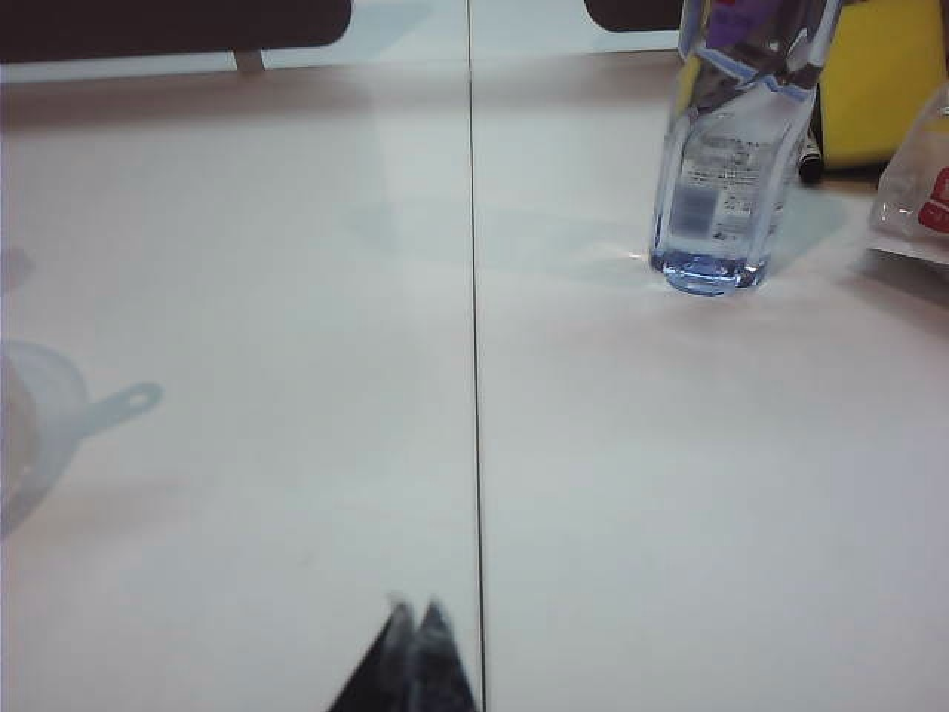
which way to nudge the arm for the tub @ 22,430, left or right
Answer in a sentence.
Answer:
Relative to the gripper, the tub @ 22,430 is on the left.
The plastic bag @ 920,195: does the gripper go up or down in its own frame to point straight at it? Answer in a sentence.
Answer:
In the gripper's frame, the vertical direction toward the plastic bag @ 920,195 is down.
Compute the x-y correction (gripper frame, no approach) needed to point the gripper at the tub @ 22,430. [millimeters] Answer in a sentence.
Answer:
The sideways and vertical offset from the gripper's axis to the tub @ 22,430 is 189mm left and 96mm down.
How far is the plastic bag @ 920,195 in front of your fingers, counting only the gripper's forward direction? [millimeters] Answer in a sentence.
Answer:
Measured along the approach axis, the fingertips are short of the plastic bag @ 920,195 by 270mm.
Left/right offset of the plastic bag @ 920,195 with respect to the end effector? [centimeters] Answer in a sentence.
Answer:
The side offset from the fingertips to the plastic bag @ 920,195 works out to 22.0cm right.
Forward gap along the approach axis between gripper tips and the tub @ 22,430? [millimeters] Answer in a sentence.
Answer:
The forward offset of the tub @ 22,430 from the gripper's fingertips along the gripper's pointing direction is 161mm.
